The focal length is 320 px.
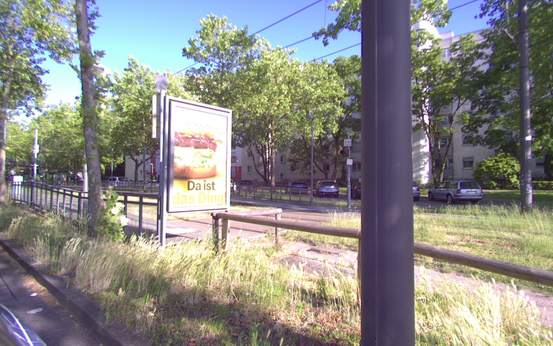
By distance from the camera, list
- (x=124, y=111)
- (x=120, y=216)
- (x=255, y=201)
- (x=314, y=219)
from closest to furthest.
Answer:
(x=120, y=216)
(x=314, y=219)
(x=255, y=201)
(x=124, y=111)

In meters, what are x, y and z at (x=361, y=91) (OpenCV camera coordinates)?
(0.55, -0.52, 2.06)

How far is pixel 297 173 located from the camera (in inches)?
2057

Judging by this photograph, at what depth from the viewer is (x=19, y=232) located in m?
7.06

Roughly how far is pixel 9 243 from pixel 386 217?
34.5 feet

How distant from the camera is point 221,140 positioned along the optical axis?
6.17 m

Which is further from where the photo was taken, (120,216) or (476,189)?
(476,189)

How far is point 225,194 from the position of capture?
6.17 m

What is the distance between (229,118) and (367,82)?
4512mm

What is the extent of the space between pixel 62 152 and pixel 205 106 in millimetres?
60327

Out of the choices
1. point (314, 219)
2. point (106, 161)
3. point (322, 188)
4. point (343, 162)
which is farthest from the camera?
point (106, 161)

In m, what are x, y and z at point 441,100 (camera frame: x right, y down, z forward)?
(14.97, -6.39, 28.93)

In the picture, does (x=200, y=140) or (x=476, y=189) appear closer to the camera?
(x=200, y=140)

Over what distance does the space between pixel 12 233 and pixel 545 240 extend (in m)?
11.4

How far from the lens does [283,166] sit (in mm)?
53810

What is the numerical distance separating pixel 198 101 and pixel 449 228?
25.1 ft

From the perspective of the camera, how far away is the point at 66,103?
1910 inches

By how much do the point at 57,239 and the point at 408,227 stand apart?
8.79 m

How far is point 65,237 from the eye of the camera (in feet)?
23.6

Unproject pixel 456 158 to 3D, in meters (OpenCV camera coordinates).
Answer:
(22.00, -1.73, 38.88)

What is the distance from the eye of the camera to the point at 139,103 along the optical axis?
2936cm

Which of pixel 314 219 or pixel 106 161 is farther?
pixel 106 161

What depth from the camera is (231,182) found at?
6.39 m
